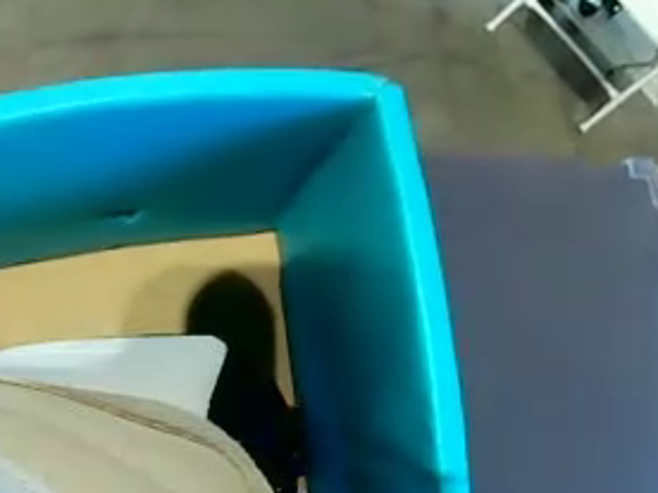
Question: Work out how much farther pixel (153, 215) lies from the camera than pixel (346, 286) does. Give it in meters.
Answer: 0.031 metres.

Question: Work out how much farther pixel (554, 377) lies from the camera than pixel (427, 406) does. Give it in meters.
Answer: 0.177 metres.

Question: Work out how much farther pixel (332, 141) lies from the camera than pixel (375, 148) does. Give it in meters.
Answer: 0.023 metres.

Question: Pixel (306, 136) — depth in meters?
Answer: 0.145 metres.

